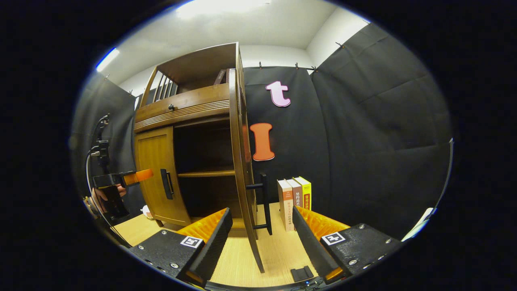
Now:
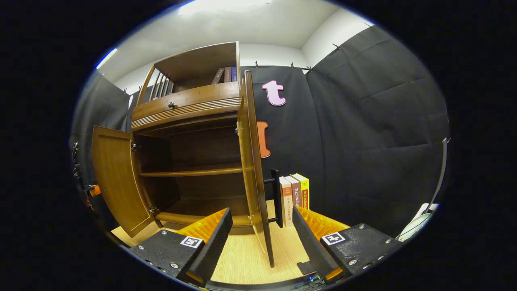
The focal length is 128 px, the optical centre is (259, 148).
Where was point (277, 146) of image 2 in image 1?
[281, 148]
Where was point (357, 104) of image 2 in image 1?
[363, 104]
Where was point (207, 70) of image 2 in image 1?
[209, 71]
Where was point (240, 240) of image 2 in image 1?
[237, 243]
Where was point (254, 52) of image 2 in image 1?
[258, 53]
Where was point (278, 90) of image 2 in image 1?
[283, 91]
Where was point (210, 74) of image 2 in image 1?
[212, 76]
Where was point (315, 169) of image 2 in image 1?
[321, 173]
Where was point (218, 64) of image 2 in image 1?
[219, 65]
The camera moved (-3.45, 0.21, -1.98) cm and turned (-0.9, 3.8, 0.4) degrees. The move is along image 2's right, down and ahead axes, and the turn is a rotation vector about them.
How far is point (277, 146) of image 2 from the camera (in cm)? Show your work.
Same point in image 1: (281, 148)
Lens distortion: small
Corrected for the turn = (281, 148) rotated by (0.9, -3.8, -0.4) degrees = (272, 146)
Disparity in x = 272 - 277 = -5 px, too small to triangulate
Depth by eye ≈ 105.5 cm
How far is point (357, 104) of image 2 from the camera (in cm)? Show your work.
Same point in image 1: (363, 104)
Lens distortion: too large to triangulate
Depth by eye ≈ 65.1 cm
